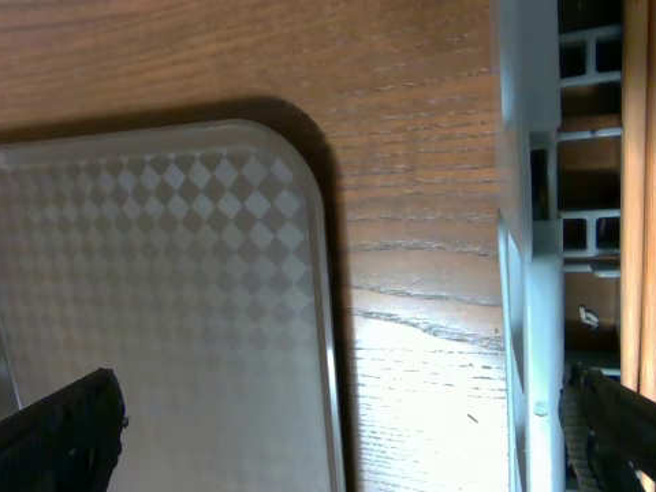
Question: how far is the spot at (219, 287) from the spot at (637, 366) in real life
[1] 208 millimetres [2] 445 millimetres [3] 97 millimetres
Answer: 1

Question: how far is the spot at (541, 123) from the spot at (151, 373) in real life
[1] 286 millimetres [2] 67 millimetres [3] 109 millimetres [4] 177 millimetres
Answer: 1

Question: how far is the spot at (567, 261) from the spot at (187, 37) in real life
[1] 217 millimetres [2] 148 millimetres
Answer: 1

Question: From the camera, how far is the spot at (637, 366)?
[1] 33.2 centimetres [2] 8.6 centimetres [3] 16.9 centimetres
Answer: 3

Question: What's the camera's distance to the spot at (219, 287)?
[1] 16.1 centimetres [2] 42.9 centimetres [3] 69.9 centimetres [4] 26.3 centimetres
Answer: 4

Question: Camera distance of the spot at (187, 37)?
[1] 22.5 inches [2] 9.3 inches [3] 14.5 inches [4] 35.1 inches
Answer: 2

